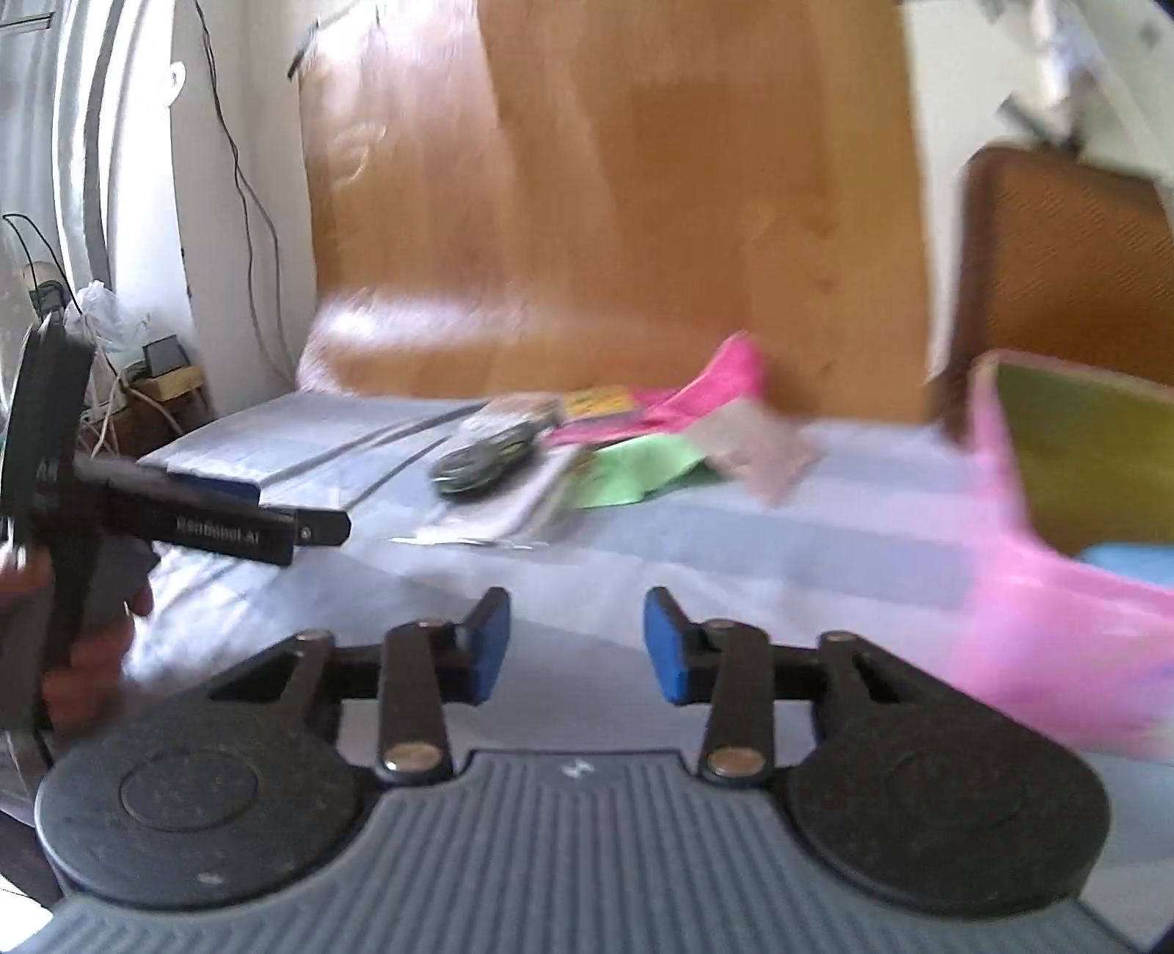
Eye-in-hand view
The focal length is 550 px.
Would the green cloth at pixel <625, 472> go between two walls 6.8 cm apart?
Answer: Yes.
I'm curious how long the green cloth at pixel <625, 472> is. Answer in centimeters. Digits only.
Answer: 7.8
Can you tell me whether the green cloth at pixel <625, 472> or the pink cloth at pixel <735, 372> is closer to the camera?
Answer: green cloth
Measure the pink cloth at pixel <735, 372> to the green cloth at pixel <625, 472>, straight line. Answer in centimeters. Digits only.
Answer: 17.6
